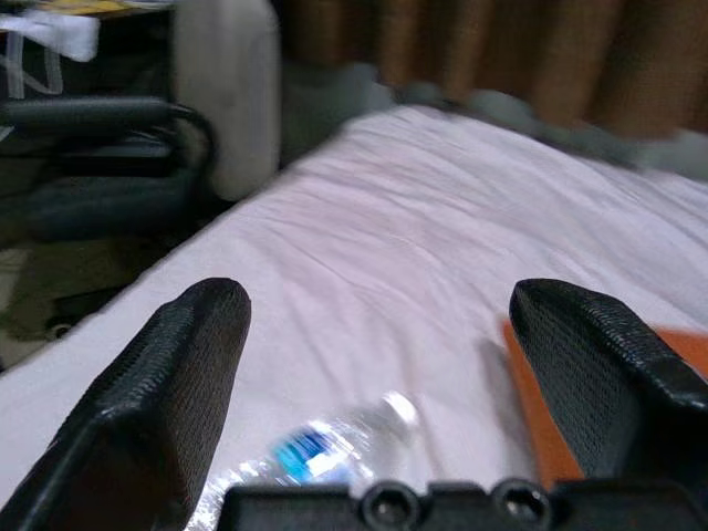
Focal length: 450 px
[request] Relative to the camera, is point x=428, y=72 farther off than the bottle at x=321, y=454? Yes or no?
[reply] yes
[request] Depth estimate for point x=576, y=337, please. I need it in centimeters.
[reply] 7.6 cm
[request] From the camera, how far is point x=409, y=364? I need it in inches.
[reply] 17.0 in
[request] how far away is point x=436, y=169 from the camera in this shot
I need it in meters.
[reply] 0.761 m
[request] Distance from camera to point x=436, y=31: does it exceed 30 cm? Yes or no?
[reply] yes
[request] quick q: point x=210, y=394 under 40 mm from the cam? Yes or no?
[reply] no
